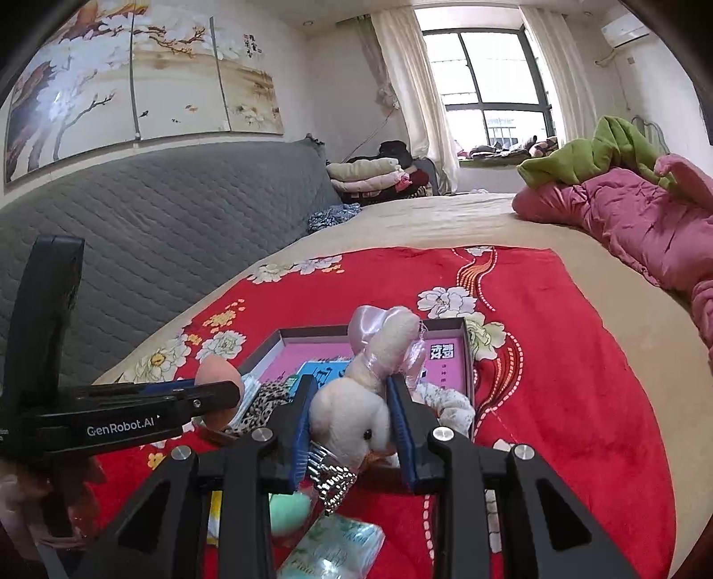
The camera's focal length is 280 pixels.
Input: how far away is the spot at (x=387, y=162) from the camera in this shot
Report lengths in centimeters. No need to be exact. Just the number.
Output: 172
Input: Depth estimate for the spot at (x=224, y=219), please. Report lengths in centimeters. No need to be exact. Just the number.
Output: 92
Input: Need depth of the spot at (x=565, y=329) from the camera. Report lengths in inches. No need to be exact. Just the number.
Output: 12
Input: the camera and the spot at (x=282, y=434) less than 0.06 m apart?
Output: No.
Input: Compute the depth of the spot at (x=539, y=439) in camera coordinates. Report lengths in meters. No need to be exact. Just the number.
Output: 0.19
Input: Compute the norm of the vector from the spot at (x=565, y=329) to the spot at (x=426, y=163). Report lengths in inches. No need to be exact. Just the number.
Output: 97
